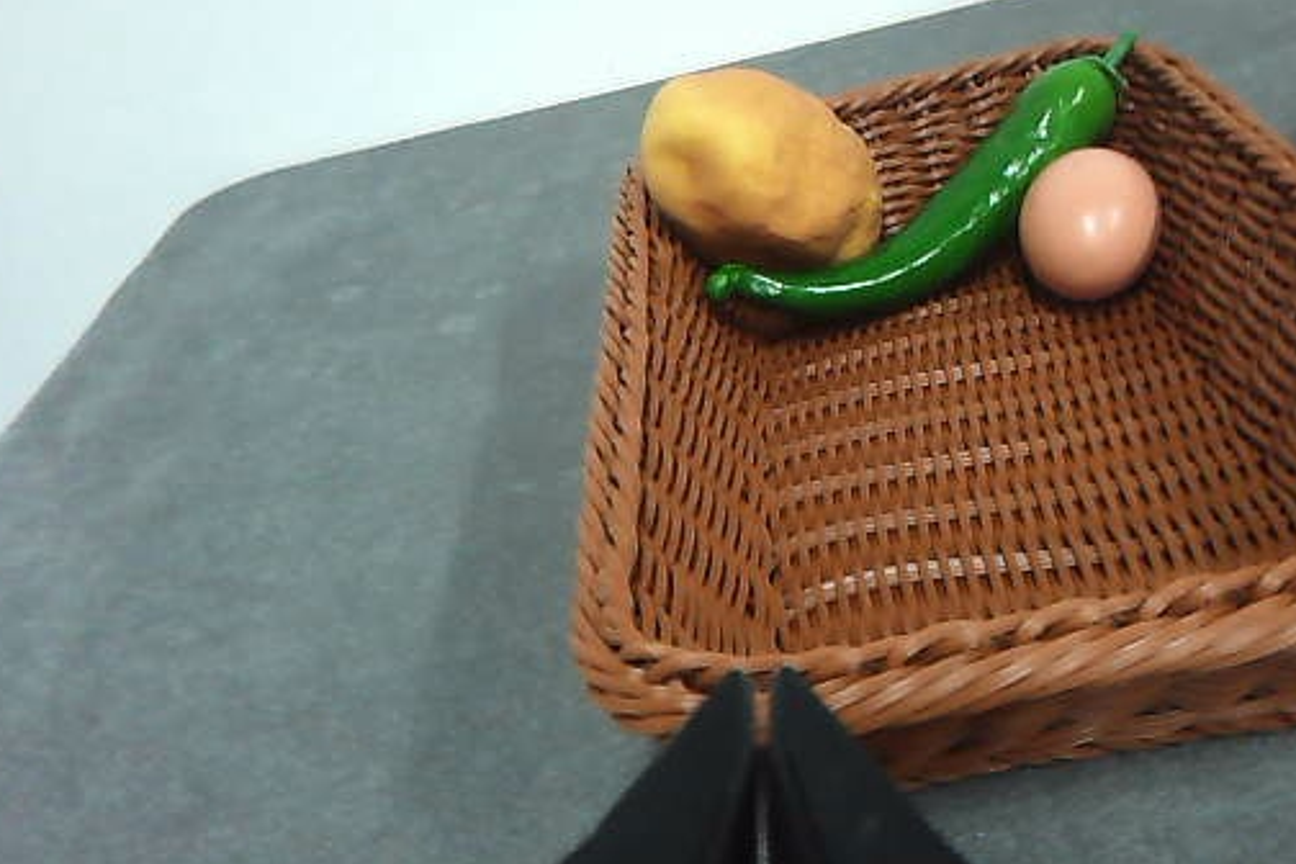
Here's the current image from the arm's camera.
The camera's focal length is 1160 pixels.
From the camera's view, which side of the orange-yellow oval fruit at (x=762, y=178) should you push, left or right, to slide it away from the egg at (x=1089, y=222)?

right

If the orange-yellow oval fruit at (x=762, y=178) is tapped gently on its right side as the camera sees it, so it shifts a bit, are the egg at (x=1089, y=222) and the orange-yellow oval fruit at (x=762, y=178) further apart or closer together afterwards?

further apart

